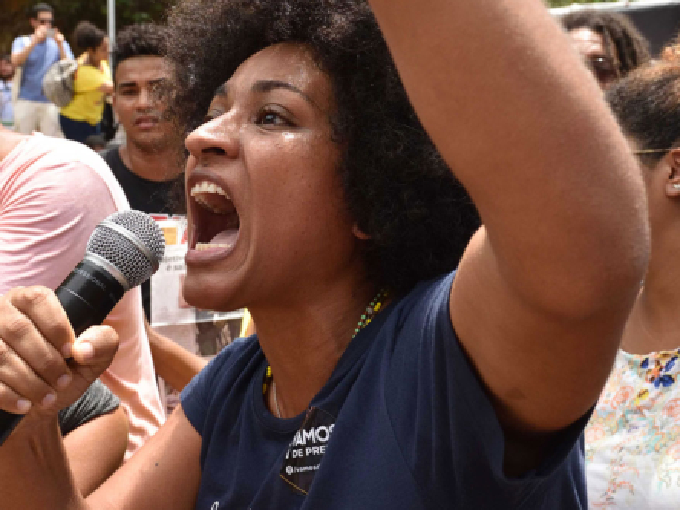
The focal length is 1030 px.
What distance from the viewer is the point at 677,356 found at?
277cm

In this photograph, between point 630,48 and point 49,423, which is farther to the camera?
point 630,48

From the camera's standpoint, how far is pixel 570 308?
1184 millimetres

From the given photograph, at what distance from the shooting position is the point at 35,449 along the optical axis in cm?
187

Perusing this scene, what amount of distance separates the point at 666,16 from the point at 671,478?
21.3 feet

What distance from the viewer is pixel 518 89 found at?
111 cm

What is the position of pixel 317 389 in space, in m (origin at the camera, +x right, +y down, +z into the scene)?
(-0.04, 0.25, 1.93)

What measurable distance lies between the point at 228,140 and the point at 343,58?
0.94 feet

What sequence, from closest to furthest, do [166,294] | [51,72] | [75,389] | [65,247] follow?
[75,389] < [65,247] < [166,294] < [51,72]

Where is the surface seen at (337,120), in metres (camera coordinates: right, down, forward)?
(0.00, -0.25, 1.94)

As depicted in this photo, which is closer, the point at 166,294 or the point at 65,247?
the point at 65,247

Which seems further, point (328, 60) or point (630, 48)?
point (630, 48)

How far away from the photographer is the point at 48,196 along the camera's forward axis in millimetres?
2950

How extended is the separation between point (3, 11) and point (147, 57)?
61.0ft

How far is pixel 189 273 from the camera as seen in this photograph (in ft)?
6.47

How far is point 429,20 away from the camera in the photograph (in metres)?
1.12

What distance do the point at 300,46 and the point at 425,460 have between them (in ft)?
2.96

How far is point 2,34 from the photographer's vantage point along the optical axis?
22568mm

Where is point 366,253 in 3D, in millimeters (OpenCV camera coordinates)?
(51, -3, 1988)

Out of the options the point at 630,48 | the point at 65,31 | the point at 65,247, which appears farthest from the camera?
the point at 65,31

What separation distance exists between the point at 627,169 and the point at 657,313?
186cm

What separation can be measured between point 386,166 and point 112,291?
0.57 metres

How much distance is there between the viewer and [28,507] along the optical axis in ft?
6.13
